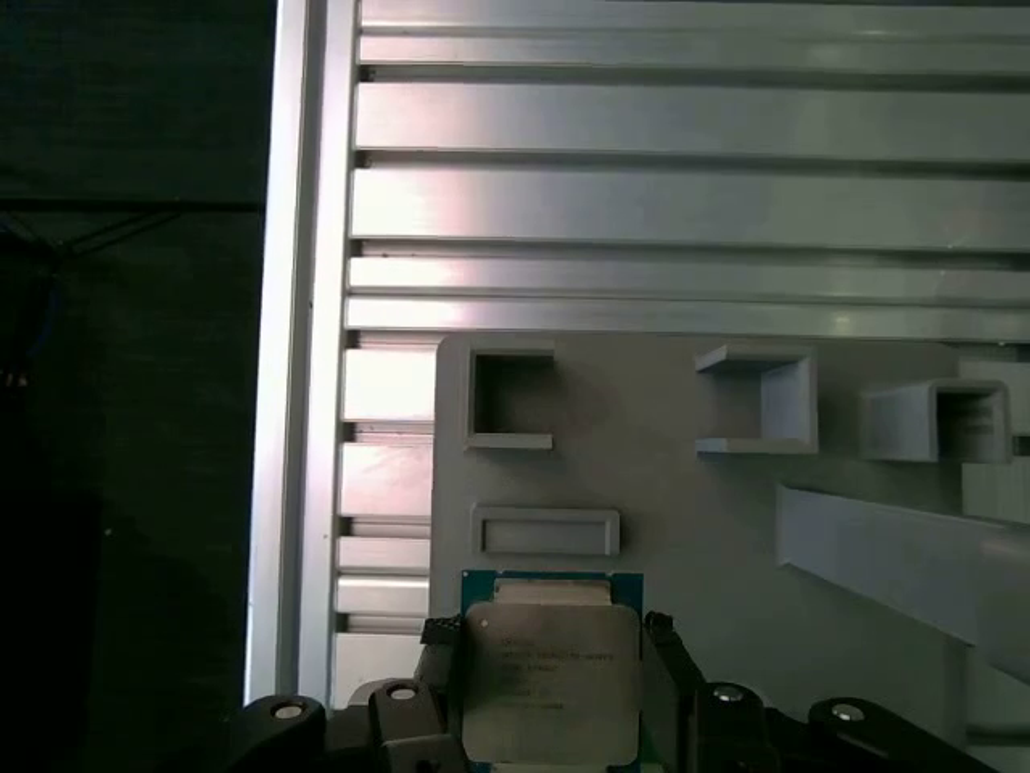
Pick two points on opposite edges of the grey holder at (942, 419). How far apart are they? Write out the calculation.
True size ≈ 2.9 cm
Edges: (936, 379), (936, 461)
Apparent size = 461 − 379 = 82 px
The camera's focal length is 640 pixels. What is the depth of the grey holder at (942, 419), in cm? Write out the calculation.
Depth = focal length × true size / apparent size = 640 × 2.9 / 82 = 22.6 cm
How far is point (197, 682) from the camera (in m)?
1.083
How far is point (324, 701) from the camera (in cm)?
26.5
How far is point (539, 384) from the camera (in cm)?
26.7
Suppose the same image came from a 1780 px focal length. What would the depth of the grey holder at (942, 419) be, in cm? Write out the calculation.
Depth = focal length × true size / apparent size = 1780 × 2.9 / 82 = 63.0 cm
